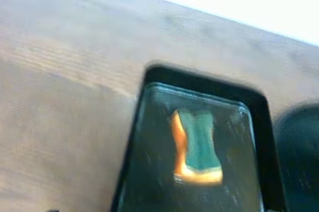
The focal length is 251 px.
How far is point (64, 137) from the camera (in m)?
0.31
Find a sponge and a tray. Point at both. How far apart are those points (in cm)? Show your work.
Sponge: pixel (197, 147), depth ~ 30.1 cm
Tray: pixel (135, 189), depth ~ 28.7 cm
Offset in the image plane ~ 8.6 cm
Depth offset = 30.1 - 28.7 = 1.4 cm
Distance = sqrt(offset in the image plane**2 + depth offset**2) = sqrt(8.6**2 + 1.4**2) = 8.7 cm
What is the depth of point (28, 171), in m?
0.27
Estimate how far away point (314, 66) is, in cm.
53.8
